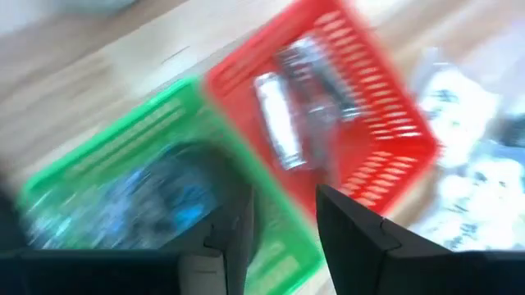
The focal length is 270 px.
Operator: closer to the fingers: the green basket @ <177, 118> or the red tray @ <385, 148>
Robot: The green basket.
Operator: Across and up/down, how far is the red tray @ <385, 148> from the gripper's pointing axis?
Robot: Right 9.8 cm / down 2.4 cm.
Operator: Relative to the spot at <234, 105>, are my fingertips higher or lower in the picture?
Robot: Lower.
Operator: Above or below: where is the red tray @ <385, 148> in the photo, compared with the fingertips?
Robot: Above.
